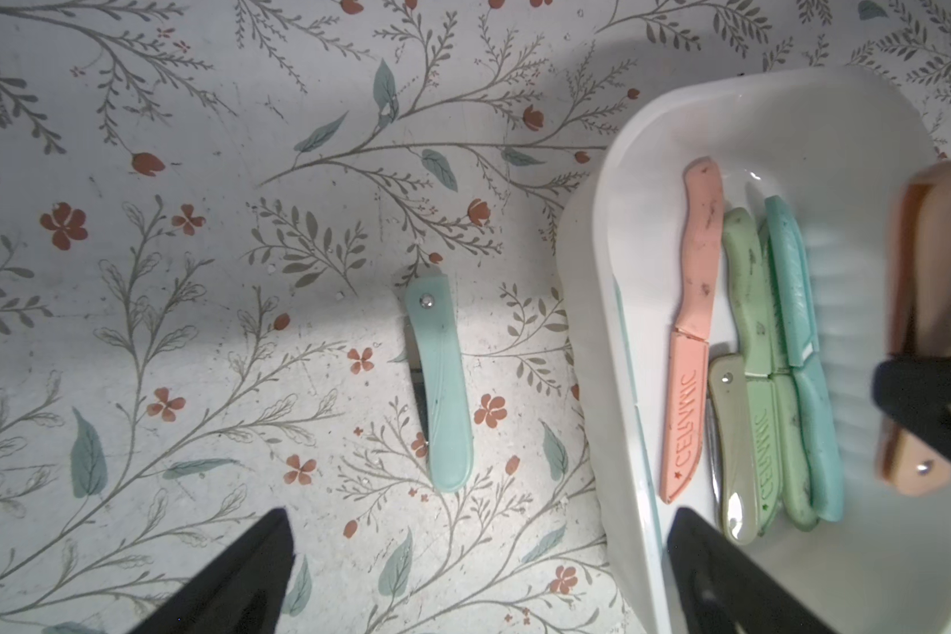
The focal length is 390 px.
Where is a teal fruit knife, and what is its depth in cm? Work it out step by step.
Location: (785, 241)
Edge pixels: (778, 196), (833, 521)
Size in the image = sqrt((833 - 778)^2 + (521 - 196)^2) = 330 px
Physical size ≈ 17.2 cm
Distance = focal length * physical size / size in the image = 390 * 17.2 / 330 = 20.3 cm
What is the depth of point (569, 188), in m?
0.20
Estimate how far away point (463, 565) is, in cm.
19.3
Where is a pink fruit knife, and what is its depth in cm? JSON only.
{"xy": [682, 436], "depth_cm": 20.8}
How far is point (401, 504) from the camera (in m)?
0.19
